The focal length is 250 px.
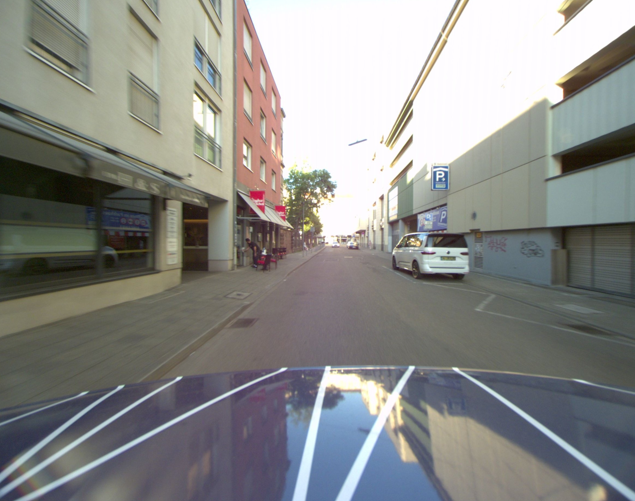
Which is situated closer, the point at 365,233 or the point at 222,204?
the point at 222,204

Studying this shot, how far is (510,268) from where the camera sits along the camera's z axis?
988cm

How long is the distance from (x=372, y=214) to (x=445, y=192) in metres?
31.2

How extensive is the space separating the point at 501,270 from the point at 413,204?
1276 centimetres

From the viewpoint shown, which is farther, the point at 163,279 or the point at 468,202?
the point at 468,202

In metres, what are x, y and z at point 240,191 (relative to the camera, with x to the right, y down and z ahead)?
(-3.65, -2.83, 11.97)

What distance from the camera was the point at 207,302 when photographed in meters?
6.63

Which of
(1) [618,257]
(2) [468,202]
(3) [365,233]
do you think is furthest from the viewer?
(3) [365,233]

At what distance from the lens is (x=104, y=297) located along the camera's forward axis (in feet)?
16.8

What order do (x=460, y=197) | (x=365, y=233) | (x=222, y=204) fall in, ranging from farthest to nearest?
(x=365, y=233), (x=460, y=197), (x=222, y=204)

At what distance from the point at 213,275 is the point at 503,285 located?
11262mm

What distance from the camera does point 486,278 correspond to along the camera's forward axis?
1051 cm

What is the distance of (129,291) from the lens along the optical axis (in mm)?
5752

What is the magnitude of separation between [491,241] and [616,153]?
480cm

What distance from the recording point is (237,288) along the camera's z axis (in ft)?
27.8

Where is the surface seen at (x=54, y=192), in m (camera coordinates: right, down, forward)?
(-7.36, -1.63, 7.25)

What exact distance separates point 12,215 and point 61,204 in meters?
0.96

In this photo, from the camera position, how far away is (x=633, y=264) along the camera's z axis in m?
6.00

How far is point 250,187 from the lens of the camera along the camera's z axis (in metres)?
13.3

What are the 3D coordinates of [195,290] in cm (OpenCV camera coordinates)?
(-359, 119, 753)

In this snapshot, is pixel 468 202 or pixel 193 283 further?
pixel 468 202

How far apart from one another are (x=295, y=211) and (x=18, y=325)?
39.4 m

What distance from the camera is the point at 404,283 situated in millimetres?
9379
